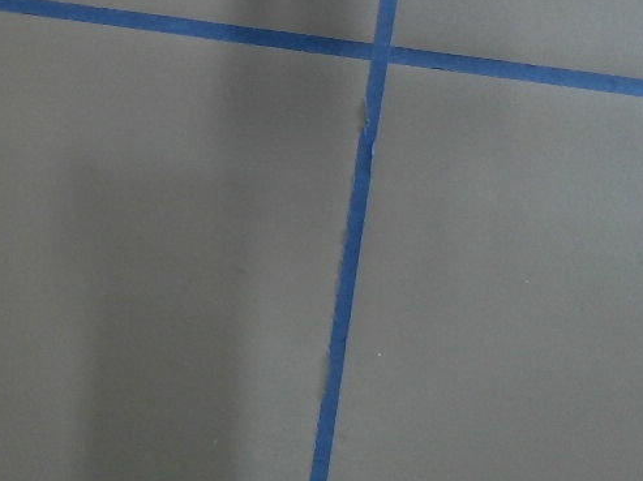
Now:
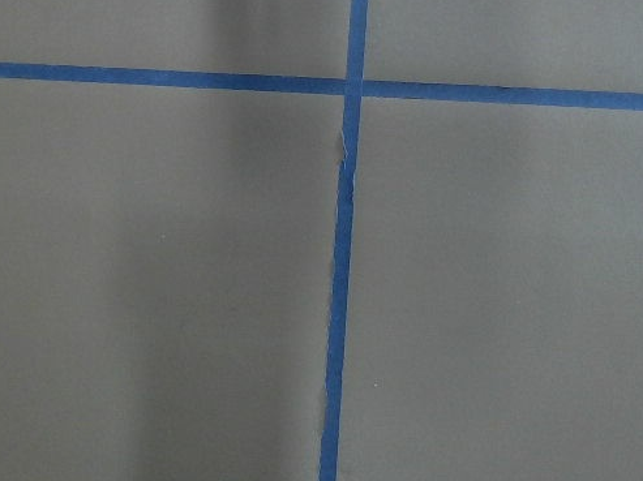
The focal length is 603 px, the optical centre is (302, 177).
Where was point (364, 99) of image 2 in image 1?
[391, 66]
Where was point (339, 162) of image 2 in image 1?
[360, 129]
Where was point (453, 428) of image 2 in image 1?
[452, 400]
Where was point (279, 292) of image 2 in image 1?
[289, 257]
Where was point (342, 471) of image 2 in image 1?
[340, 435]
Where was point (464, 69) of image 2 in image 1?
[495, 44]
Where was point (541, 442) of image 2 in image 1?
[536, 418]
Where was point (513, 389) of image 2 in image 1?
[514, 365]
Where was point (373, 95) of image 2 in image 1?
[401, 63]
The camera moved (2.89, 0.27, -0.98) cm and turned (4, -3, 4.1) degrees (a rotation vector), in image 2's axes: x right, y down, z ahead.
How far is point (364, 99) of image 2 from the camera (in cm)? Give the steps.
In image 1: (391, 66)
Lens distortion: small
With the camera's turn undone = (391, 66) rotated by (-4, 3, -4.1) degrees = (416, 101)
Disparity in x = 416 - 364 = 52 px
Pixels from centre = 416 - 302 = 114 px
Depth = (focal length × move right - pixels from centre × move ahead) / disparity = (603 × 2.89 - 114 × (-0.98)) / 52 = (1742.67 - (-111.72)) / 52 = 1854.39 / 52 = 35.7 cm
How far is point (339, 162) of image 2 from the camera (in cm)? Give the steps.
In image 1: (360, 129)
Lens distortion: small
With the camera's turn undone = (360, 129) rotated by (-4, 3, -4.1) degrees = (390, 166)
Disparity in x = 390 - 339 = 51 px
Pixels from centre = 390 - 302 = 88 px
Depth = (focal length × move right - pixels from centre × move ahead) / disparity = (603 × 2.89 - 88 × (-0.98)) / 51 = (1742.67 - (-86.24)) / 51 = 1828.91 / 51 = 35.9 cm
